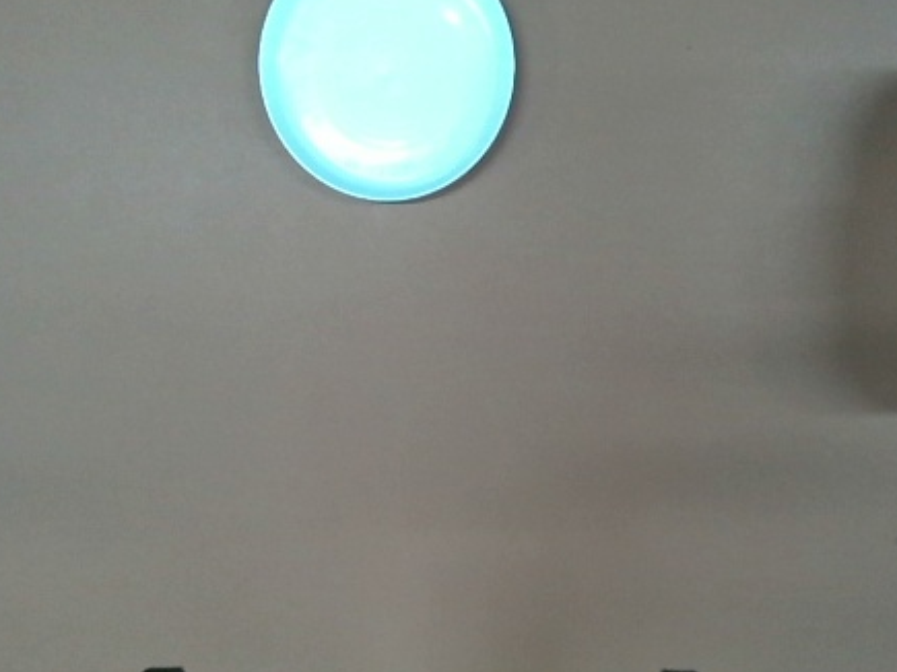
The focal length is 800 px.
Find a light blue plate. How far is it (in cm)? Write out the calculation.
Location: (386, 42)
Opposite edges: (258, 64), (514, 64)
Size in the image = 514 − 258 = 256 px
Physical size ≈ 18.5 cm
Distance = focal length × physical size ÷ size in the image = 800 × 18.5 ÷ 256 = 57.8 cm
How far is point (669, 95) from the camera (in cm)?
58.5
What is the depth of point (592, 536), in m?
0.663
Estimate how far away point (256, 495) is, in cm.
66.6
